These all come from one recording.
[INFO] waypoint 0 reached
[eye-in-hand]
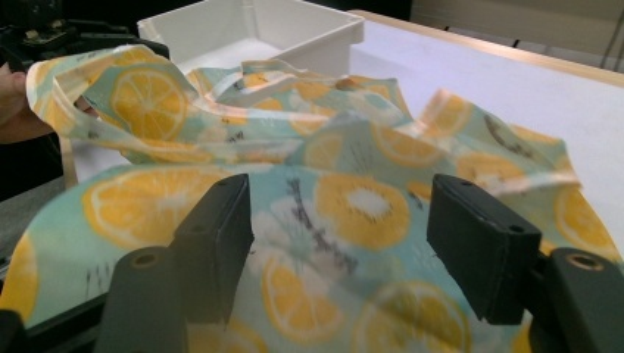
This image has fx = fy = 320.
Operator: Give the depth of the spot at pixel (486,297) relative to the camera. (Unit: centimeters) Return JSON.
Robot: {"estimate_cm": 7.4}
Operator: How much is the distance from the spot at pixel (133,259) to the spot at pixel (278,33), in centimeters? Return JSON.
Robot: {"estimate_cm": 50.4}
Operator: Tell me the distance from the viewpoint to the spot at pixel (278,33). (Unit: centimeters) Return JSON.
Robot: {"estimate_cm": 50.5}
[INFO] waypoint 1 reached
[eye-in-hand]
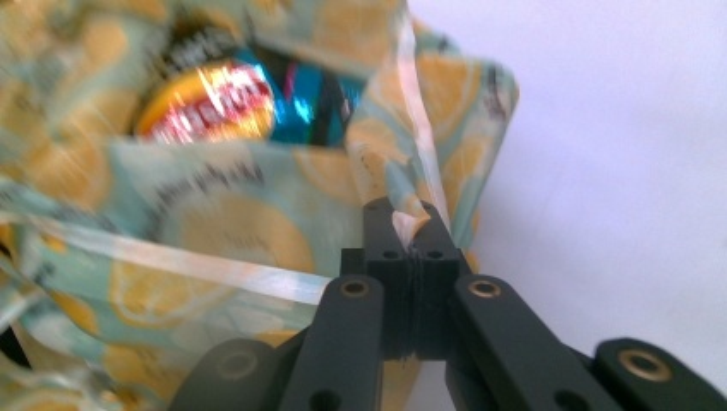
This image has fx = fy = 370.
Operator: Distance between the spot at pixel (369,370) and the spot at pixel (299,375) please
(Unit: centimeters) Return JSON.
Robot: {"estimate_cm": 1.0}
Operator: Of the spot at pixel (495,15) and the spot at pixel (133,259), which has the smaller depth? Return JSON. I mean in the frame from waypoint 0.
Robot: {"estimate": "spot at pixel (133,259)"}
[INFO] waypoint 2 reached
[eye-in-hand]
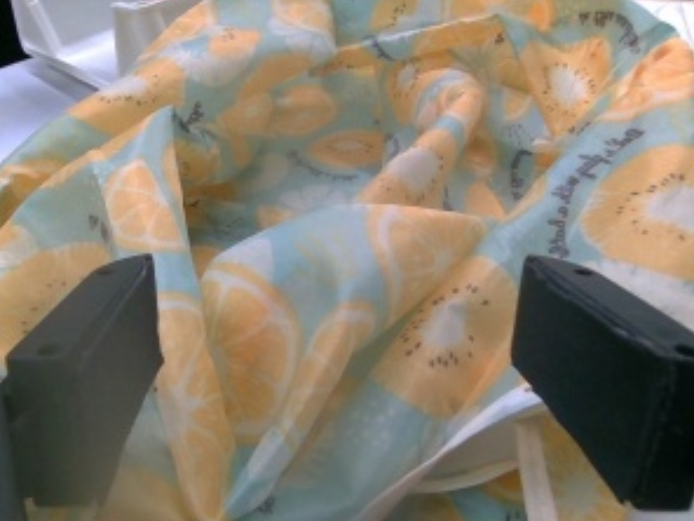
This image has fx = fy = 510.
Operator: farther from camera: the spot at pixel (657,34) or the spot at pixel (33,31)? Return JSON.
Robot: {"estimate": "spot at pixel (33,31)"}
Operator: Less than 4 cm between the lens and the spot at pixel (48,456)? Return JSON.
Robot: {"estimate": false}
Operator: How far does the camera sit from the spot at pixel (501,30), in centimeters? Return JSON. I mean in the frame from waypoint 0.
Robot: {"estimate_cm": 136.8}
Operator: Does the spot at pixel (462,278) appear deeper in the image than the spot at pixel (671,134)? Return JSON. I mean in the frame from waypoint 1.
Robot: {"estimate": false}
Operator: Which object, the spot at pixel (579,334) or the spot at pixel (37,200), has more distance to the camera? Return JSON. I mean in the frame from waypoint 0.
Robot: {"estimate": "spot at pixel (37,200)"}
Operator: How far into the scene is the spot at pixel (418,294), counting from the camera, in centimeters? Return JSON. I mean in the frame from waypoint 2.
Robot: {"estimate_cm": 14.4}
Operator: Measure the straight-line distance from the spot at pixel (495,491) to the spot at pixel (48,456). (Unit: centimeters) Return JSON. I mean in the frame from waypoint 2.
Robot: {"estimate_cm": 11.1}
